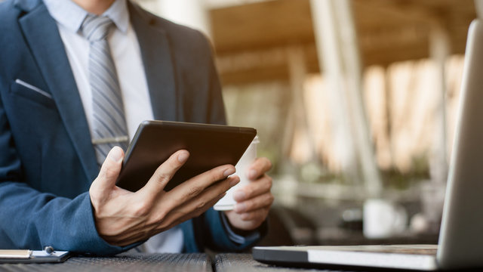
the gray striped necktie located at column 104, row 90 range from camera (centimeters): 138.6
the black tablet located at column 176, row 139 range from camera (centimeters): 106.9
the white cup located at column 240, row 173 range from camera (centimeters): 126.3
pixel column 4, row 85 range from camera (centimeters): 132.3
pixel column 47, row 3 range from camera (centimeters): 141.5
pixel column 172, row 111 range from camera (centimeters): 146.3
